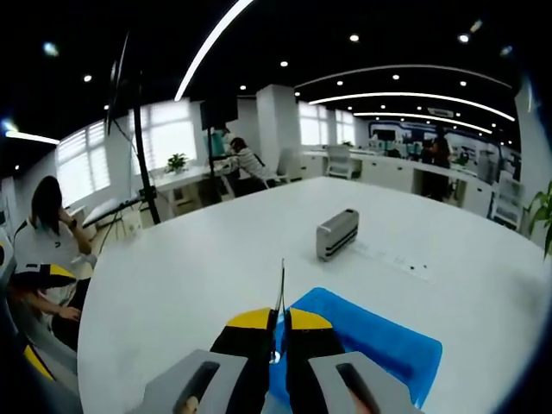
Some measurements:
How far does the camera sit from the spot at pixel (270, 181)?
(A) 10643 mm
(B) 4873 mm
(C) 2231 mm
(C) 2231 mm

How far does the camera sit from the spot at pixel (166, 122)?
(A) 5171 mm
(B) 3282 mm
(B) 3282 mm

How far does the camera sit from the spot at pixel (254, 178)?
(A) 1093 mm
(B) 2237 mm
(B) 2237 mm

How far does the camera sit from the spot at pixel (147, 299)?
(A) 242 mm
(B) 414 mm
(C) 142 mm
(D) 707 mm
(A) 242 mm

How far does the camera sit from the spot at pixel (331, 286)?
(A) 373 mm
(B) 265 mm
(B) 265 mm

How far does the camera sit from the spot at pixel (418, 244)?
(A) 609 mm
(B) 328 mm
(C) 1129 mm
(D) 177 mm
(B) 328 mm

